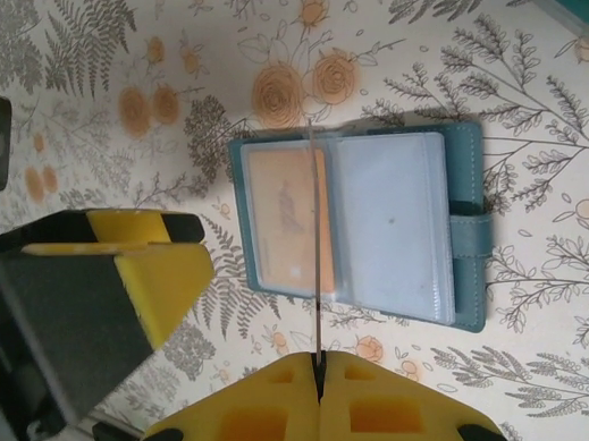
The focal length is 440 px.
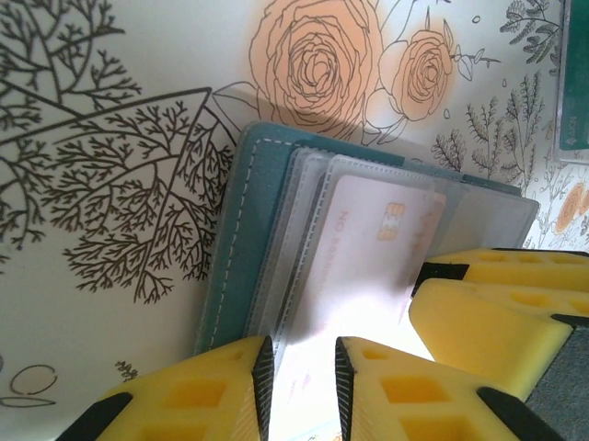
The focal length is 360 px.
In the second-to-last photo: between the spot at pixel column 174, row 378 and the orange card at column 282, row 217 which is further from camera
I think the spot at pixel column 174, row 378.
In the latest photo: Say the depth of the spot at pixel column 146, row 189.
Approximately 0.071 m.
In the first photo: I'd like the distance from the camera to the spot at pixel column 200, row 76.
Approximately 0.299 m.
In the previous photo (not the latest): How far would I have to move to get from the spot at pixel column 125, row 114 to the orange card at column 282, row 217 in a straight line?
0.178 m or so.
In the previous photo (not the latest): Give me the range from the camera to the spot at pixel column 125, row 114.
The depth is 0.361 m.
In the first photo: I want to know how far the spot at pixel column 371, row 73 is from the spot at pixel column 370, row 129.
Somewhere around 0.028 m.
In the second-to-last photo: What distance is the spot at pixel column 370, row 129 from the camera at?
Looks like 0.233 m.
